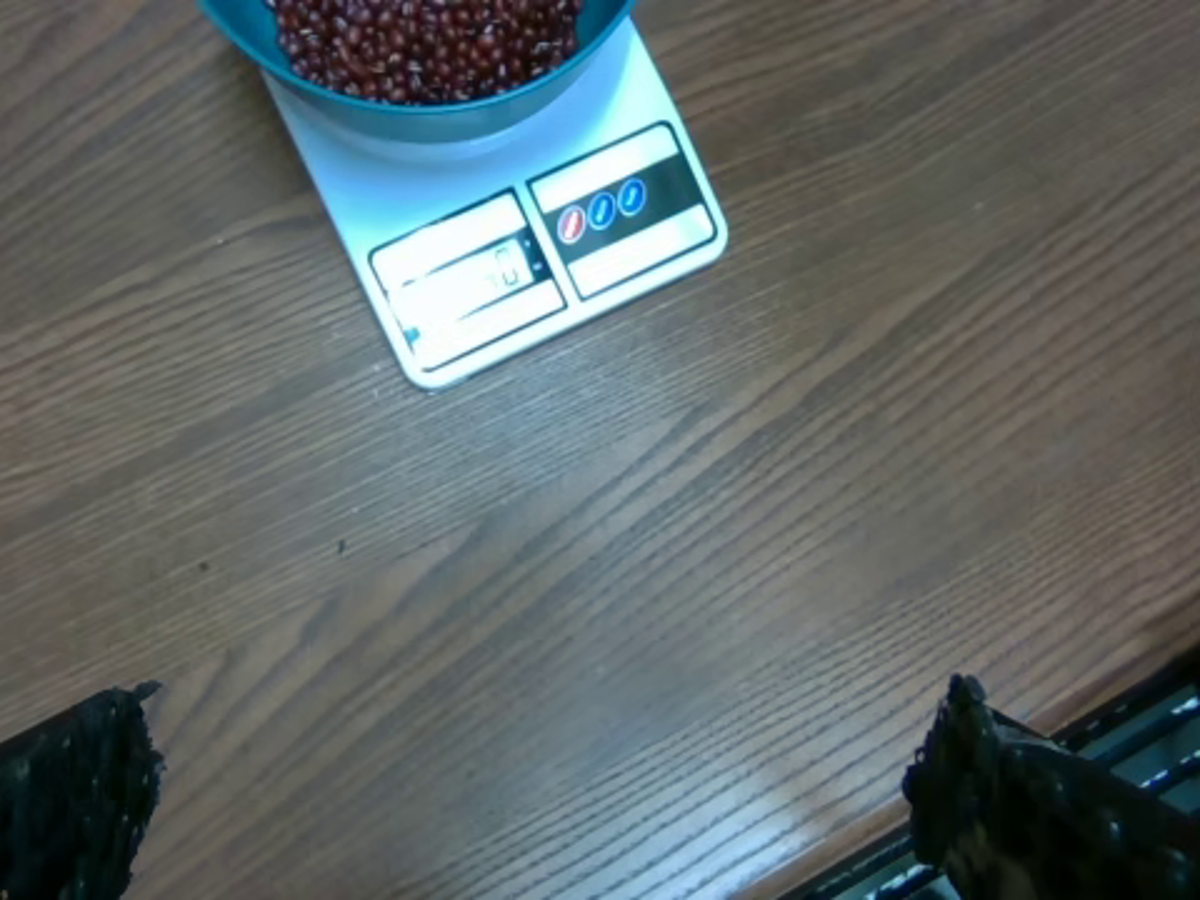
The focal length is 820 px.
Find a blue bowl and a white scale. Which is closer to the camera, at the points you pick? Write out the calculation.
Blue bowl: at (463, 113), depth ≈ 26.4 cm
White scale: at (513, 228), depth ≈ 34.0 cm
Comparison: 26.4 < 34.0
Closer to the camera: blue bowl
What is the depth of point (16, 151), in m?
0.348
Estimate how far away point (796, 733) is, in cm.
35.2
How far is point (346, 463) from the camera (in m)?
0.348
